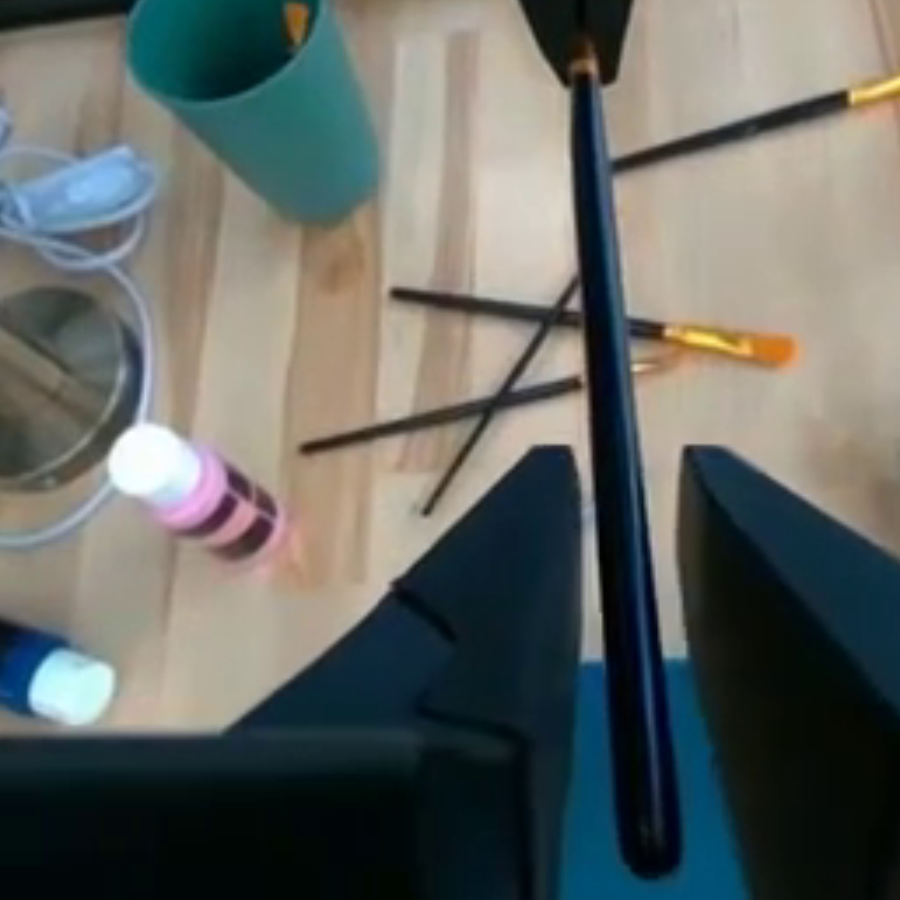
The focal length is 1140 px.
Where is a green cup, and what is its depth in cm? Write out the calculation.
Location: (271, 103)
Opposite edges: (208, 143), (335, 16)
Size in pixels = √((335 − 208)² + (143 − 16)²) = 180 px
True size ≈ 7.4 cm
Depth = focal length × true size ÷ size in pixels = 1140 × 7.4 ÷ 180 = 46.9 cm
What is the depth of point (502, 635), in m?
0.068
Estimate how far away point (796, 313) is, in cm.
49.5
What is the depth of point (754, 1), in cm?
57.2
